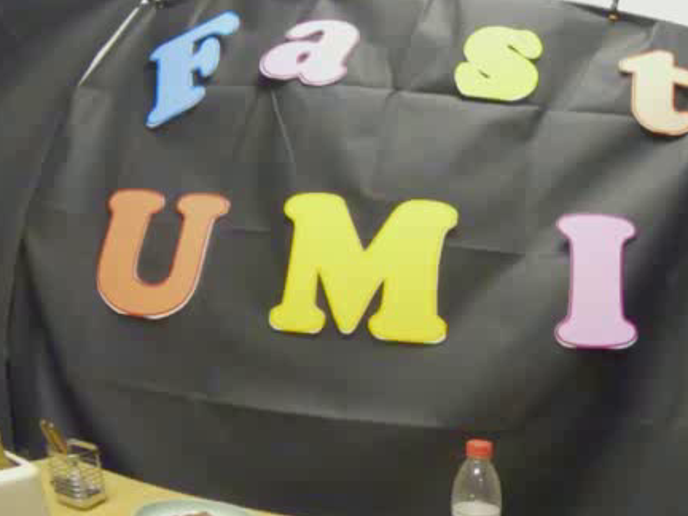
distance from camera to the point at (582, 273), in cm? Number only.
92.8
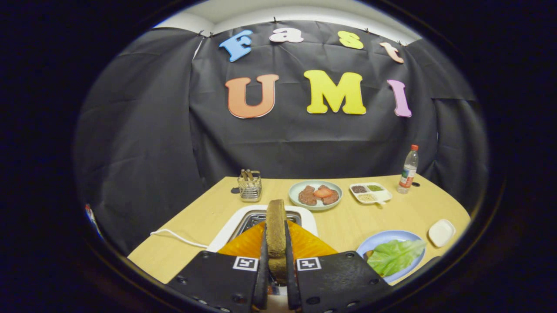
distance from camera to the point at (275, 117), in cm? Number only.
73.7
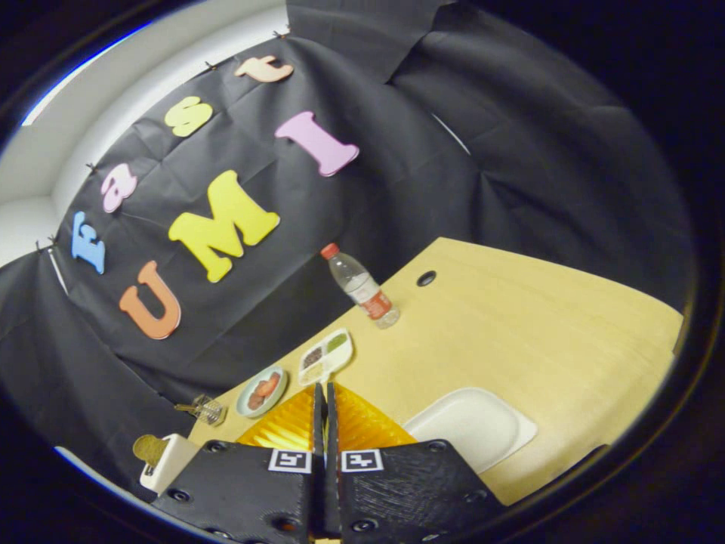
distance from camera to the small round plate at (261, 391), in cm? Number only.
55.5
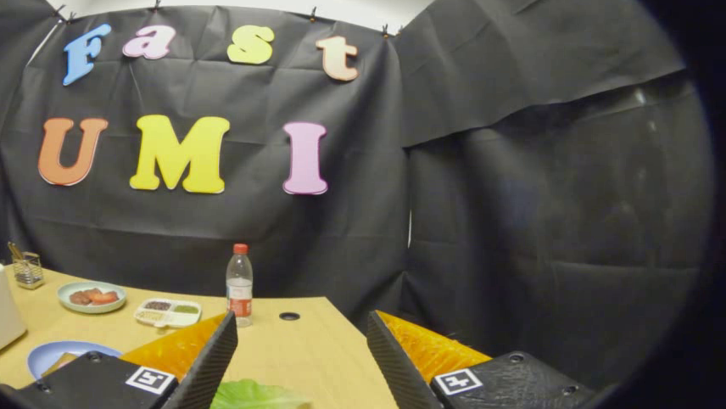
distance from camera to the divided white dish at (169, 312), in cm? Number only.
47.3
